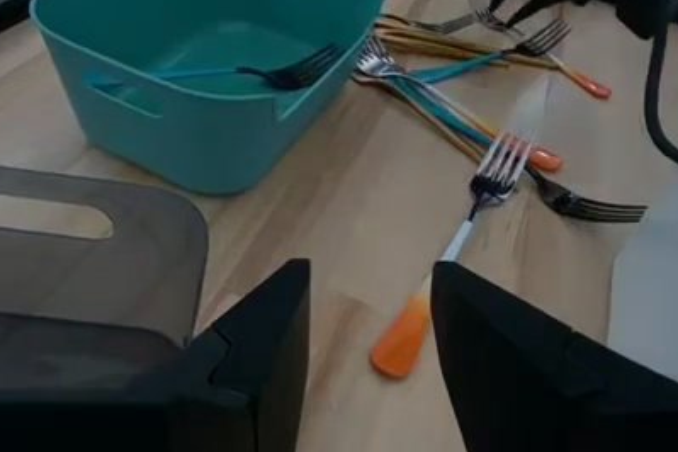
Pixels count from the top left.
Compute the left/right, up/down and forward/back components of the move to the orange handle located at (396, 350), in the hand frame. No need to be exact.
right 1 inch; down 4 inches; forward 5 inches
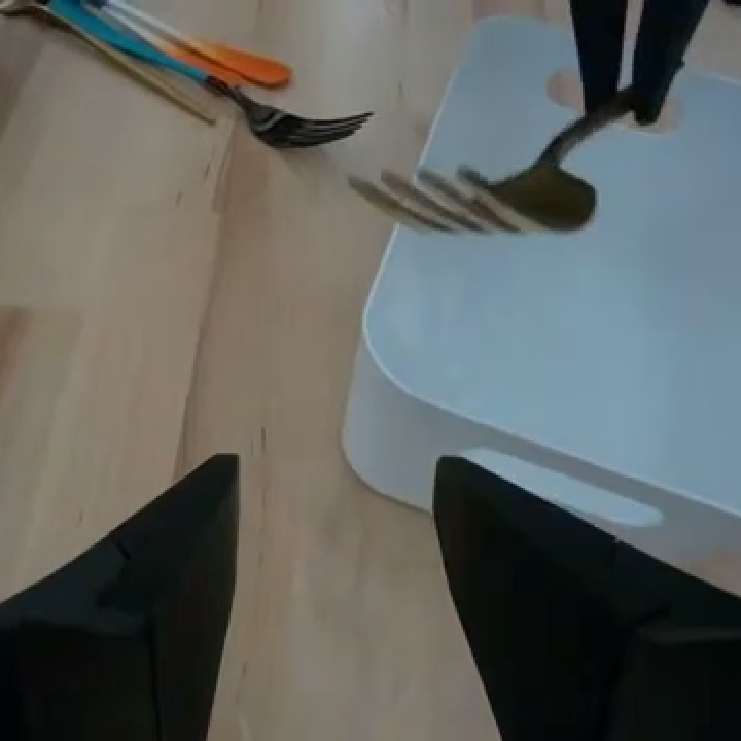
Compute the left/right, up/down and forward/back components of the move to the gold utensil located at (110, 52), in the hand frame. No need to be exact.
left 4 inches; up 4 inches; forward 12 inches
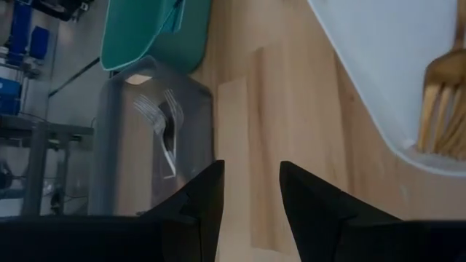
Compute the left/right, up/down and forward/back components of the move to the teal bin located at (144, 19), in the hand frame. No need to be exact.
left 6 inches; up 4 inches; forward 12 inches
